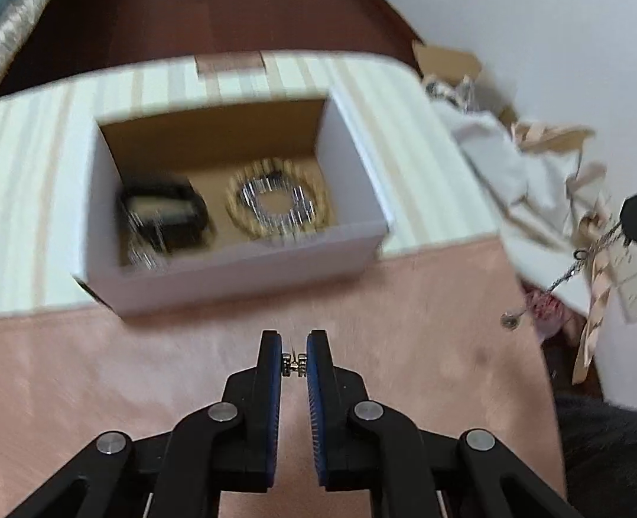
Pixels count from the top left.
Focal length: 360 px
Question: What depth does the camera see the surface at [48, 110] at (centimetres)?
Answer: Around 28.3 cm

Question: How much more distant from the viewpoint is the surface at [178, 23] than the surface at [471, 394] (centimetres)?
Answer: Around 81.9 cm

Question: How far does the surface at [573, 417] lie from the point of view of this shot (centimetres)?
Answer: Around 29.2 cm

Question: Let me know the depth of the surface at [354, 343]. [centimetres]
Answer: Around 24.8 cm

Question: In three-dimensional space, how far apart are the surface at [178, 23] and the surface at [340, 51] (centimetres)?
Answer: Around 61.6 cm

Question: What's the depth of the surface at [340, 51] in this frame (centimetres)?
Answer: Around 113.0 cm

